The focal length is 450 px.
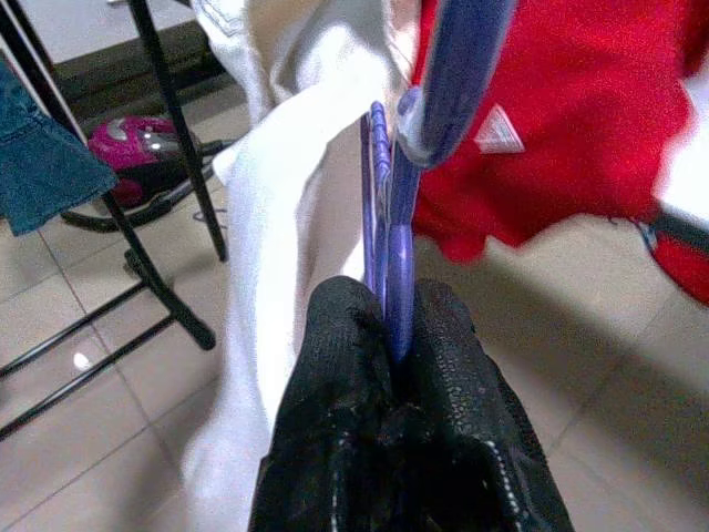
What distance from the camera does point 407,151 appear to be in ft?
0.194

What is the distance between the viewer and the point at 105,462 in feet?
2.722

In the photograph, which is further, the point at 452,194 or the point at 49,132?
the point at 49,132

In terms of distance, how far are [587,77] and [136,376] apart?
97.2 centimetres

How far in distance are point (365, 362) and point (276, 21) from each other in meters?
0.268

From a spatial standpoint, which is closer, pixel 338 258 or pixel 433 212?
pixel 338 258

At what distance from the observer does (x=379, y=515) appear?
0.178ft

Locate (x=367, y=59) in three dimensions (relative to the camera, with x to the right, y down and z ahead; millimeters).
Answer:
(8, -124, 270)

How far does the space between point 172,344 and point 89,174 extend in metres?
0.547

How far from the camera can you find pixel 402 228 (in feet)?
0.250

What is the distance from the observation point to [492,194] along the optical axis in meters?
0.247

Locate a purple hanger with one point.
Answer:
[390,238]

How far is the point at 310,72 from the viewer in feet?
0.948

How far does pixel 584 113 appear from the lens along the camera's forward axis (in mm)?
205

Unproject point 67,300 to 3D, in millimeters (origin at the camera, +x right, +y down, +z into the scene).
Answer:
(-691, 89, 1075)

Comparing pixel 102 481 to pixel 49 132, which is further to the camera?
pixel 102 481

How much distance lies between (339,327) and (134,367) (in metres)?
1.011

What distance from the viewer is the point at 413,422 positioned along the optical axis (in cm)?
6.0
